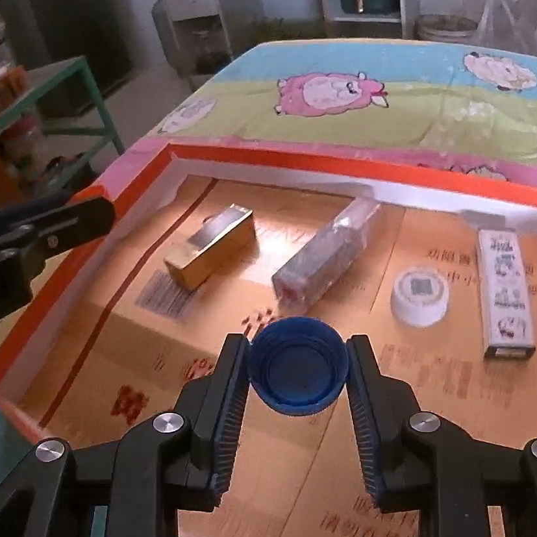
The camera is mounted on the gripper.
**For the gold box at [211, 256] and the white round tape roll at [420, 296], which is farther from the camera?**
gold box

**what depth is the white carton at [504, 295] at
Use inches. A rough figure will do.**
7

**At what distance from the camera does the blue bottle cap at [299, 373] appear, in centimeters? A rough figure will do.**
12

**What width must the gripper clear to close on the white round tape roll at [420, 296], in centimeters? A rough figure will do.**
3

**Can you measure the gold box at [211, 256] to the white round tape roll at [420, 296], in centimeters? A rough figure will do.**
12

